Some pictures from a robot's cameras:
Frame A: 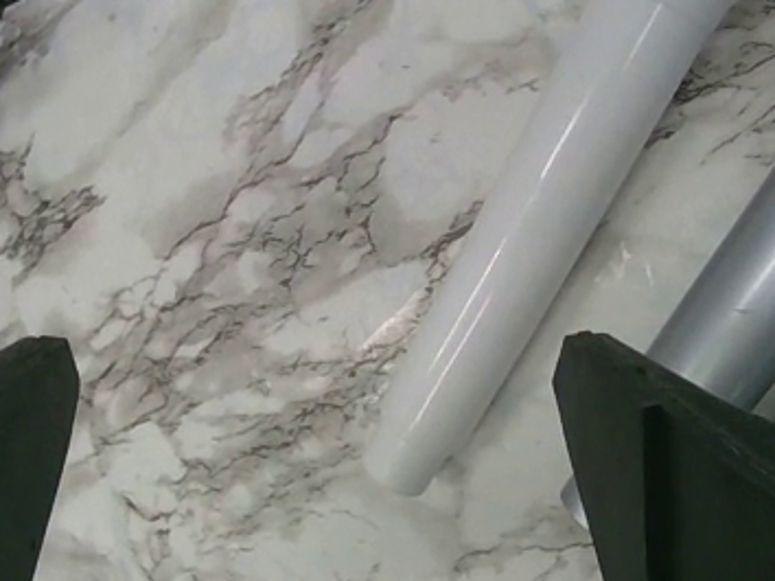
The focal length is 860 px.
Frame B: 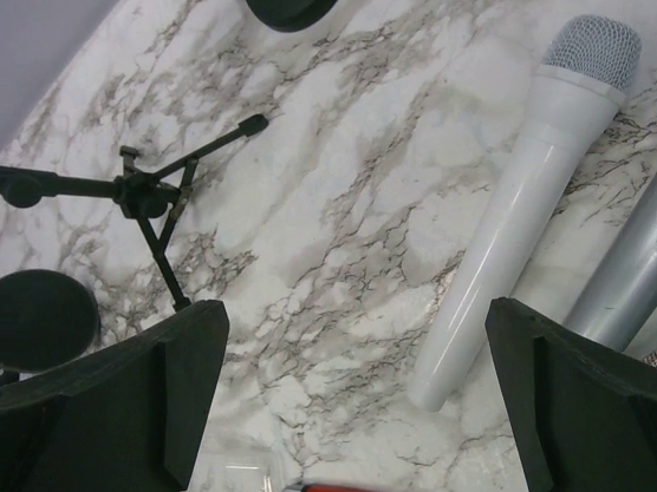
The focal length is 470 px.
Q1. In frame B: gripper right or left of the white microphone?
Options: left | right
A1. left

